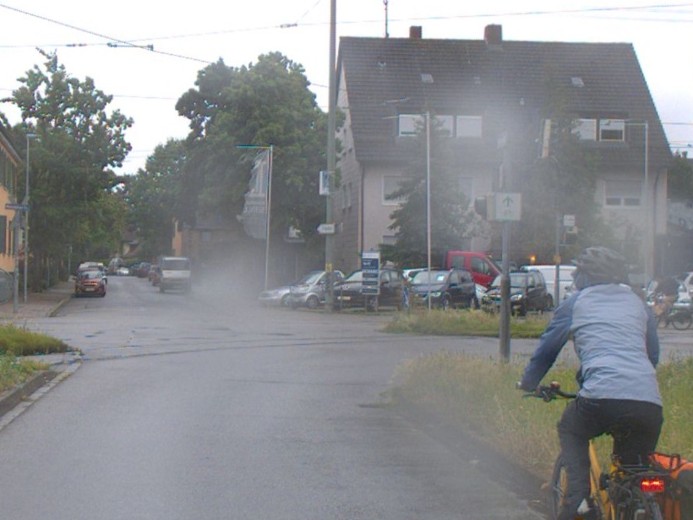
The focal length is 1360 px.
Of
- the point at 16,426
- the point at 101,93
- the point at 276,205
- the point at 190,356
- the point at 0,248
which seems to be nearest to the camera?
the point at 16,426

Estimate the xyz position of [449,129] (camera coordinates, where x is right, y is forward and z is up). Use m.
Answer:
(5.17, 70.57, 6.35)

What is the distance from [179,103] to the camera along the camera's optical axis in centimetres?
7163

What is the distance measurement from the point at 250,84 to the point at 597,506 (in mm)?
61124

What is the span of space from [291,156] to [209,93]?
928 cm

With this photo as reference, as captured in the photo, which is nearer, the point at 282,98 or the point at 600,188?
the point at 282,98

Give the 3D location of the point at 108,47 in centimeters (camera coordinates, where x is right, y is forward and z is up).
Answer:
(-466, 2645, 396)

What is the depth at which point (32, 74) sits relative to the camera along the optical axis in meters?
73.5

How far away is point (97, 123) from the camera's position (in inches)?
2948

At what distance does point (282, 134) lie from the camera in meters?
64.1

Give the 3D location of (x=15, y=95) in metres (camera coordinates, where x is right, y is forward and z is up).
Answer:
(-17.63, 71.55, 8.34)

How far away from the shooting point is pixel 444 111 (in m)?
70.5

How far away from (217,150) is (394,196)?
28.8ft

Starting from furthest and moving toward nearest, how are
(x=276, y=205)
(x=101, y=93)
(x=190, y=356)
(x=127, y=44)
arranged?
(x=101, y=93) → (x=276, y=205) → (x=127, y=44) → (x=190, y=356)

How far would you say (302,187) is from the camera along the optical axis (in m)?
64.4

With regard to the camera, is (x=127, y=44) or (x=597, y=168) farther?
(x=597, y=168)

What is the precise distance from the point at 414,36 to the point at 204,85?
41.5ft

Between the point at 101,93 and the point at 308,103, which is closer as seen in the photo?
the point at 308,103

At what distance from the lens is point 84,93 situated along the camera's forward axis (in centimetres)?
7094

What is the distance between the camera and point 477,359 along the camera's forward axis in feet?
54.3

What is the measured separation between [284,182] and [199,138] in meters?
8.92

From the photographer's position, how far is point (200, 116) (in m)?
71.3

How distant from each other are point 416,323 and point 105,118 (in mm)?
40108
